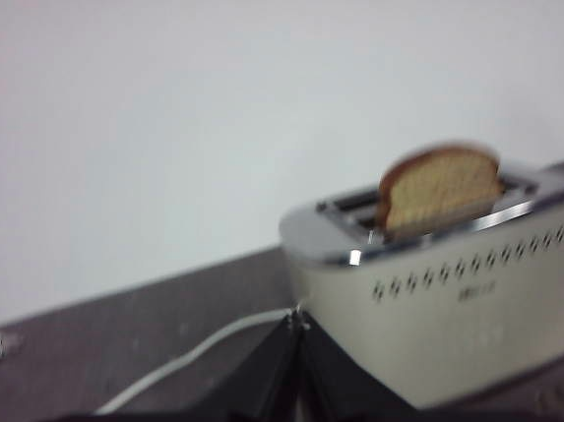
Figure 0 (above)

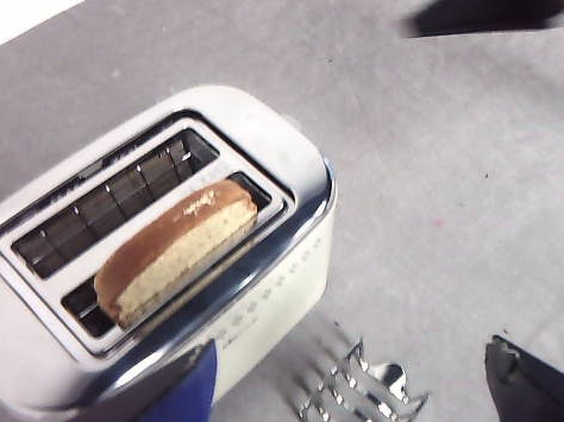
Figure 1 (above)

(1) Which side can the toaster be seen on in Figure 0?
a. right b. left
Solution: a
